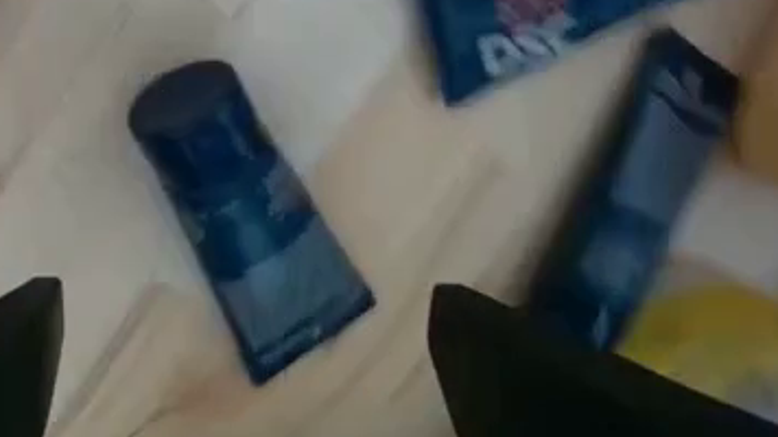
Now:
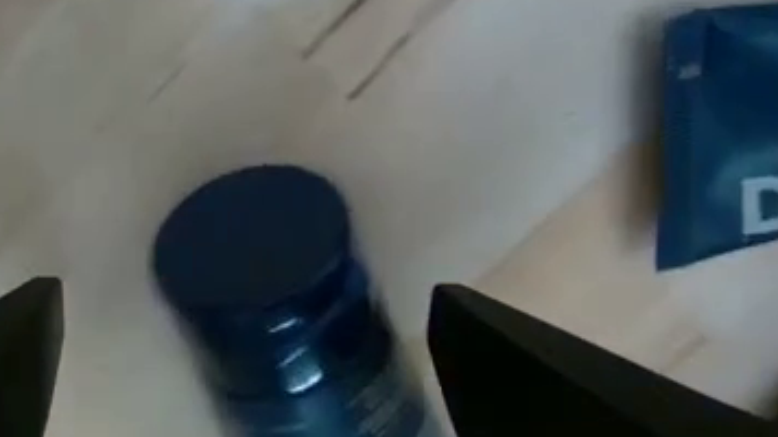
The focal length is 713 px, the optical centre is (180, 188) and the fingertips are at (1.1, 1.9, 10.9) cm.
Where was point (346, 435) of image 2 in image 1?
[262, 221]
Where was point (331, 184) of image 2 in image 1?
[232, 67]
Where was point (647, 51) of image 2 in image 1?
out of view
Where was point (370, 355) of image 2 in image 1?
[268, 165]
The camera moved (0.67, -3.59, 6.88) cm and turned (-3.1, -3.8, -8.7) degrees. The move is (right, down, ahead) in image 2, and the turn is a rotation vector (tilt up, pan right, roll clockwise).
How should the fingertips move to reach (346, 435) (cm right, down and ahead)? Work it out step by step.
In image 1: (262, 221)
Lens distortion: small
Without the rotation = (262, 221) rotated by (3.1, 3.8, 8.7) degrees = (307, 198)
Parallax in y = 198 - 435 = -237 px
Pixels from centre = 198 - 188 = 10 px
Depth = (focal length × move down - pixels from centre × move ahead) / parallax = (713 × (-3.59) - 10 × 6.88) / (-237) = (-2559.67 - 68.8) / (-237) = -2628.47 / (-237) = 11.1 cm
Right of the camera = (x - centre x) × depth / focal length = (346 - 180) × 11.1 / 713 = 2.6 cm
Down from the camera = (y - centre y) × depth / focal length = (435 - 188) × 11.1 / 713 = 3.8 cm
From the fingertips = (right, down, depth) - fingertips = (2.6, 3.8, 11.1) - (1.1, 1.9, 10.9) = (1.5, 1.9, 0.2) cm
Between the fingers? no
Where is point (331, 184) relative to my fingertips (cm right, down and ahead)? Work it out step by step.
In image 1: (232, 67)
Lens distortion: small
Without the rotation = (232, 67) rotated by (3.1, 3.8, 8.7) degrees = (302, 39)
Parallax in y = 39 - 184 = -145 px
Pixels from centre = 39 - 188 = -149 px
Depth = (focal length × move down - pixels from centre × move ahead) / parallax = (713 × (-3.59) - (-149) × 6.88) / (-145) = (-2559.67 - (-1025.12)) / (-145) = -1534.55 / (-145) = 10.6 cm
Right of the camera = (x - centre x) × depth / focal length = (331 - 180) × 10.6 / 713 = 2.2 cm
Down from the camera = (y - centre y) × depth / focal length = (184 - 188) × 10.6 / 713 = -0.1 cm
From the fingertips = (right, down, depth) - fingertips = (2.2, -0.1, 10.6) - (1.1, 1.9, 10.9) = (1.1, -2.0, -0.3) cm
Between the fingers? no
